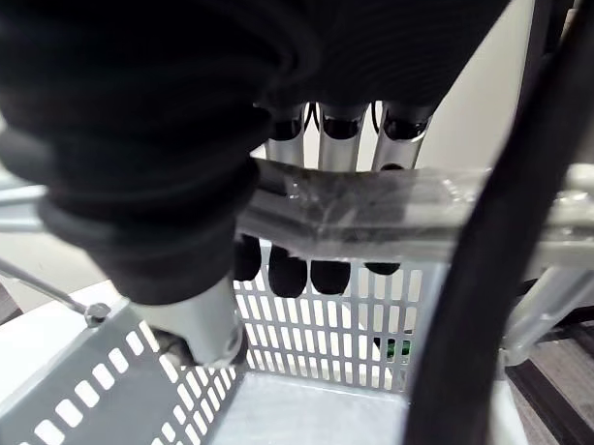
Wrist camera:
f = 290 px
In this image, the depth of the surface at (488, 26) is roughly 71mm.
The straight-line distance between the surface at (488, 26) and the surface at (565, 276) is 103mm.
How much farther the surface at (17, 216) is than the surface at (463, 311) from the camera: 24mm.
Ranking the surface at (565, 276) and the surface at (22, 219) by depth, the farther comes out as the surface at (565, 276).
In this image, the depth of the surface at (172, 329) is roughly 78mm.
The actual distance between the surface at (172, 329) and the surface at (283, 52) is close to 74mm.
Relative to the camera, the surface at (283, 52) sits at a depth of 64mm.
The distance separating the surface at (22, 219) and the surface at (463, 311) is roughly 128mm.
